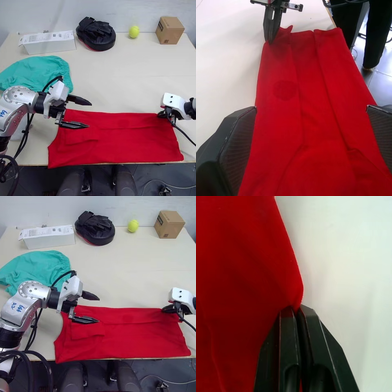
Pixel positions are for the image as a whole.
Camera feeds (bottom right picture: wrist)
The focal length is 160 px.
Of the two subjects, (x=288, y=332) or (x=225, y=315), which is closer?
(x=288, y=332)

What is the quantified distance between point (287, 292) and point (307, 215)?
0.162 feet

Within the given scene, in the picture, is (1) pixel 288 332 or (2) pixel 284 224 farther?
(2) pixel 284 224

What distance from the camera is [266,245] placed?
0.089 m

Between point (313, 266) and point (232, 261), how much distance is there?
49 millimetres

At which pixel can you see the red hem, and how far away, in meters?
[294, 283], 0.093 meters

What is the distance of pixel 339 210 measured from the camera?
10.4 centimetres

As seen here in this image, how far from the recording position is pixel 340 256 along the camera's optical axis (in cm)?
10.5

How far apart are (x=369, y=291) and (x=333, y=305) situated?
26 mm

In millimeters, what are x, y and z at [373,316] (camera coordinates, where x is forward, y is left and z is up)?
(111, -54, -15)

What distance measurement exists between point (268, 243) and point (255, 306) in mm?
37

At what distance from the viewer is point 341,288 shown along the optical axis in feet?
0.349

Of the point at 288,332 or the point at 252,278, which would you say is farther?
the point at 252,278

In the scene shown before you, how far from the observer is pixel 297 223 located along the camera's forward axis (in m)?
0.096

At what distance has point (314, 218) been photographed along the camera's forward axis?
9.9cm

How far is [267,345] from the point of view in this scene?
64 mm

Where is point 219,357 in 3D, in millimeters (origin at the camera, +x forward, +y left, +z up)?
(89, 43, -37)

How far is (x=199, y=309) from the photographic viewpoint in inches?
3.59
